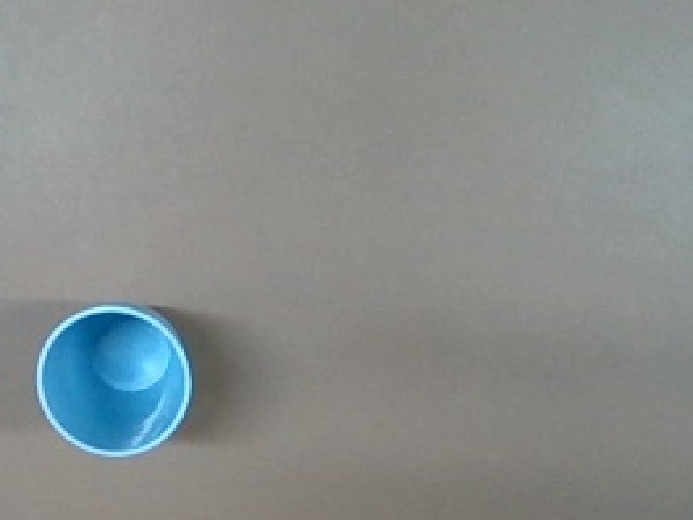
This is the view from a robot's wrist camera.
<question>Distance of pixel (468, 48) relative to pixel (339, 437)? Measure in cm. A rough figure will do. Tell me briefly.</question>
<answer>Around 24 cm, point to point.</answer>
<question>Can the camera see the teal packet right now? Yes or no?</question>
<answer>No</answer>
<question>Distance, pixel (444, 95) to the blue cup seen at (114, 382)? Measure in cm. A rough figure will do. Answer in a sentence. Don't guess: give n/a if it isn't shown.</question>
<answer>It comes to 26 cm.</answer>
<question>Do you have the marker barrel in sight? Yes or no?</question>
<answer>No</answer>
